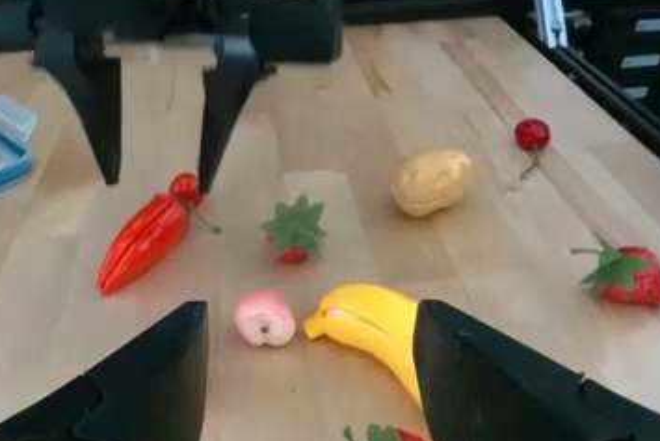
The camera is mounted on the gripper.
1. How big is the sideways gap from the hand to the glossy yellow banana at (363,315), and which way? Report lengths in centimeters. A rough figure will do. Write numbers in words.
four centimetres right
2. Please tell me the depth of the glossy yellow banana at (363,315) as seen from the camera. Report lengths in centimeters. A rough figure will do. Write numbers in words.
thirty centimetres
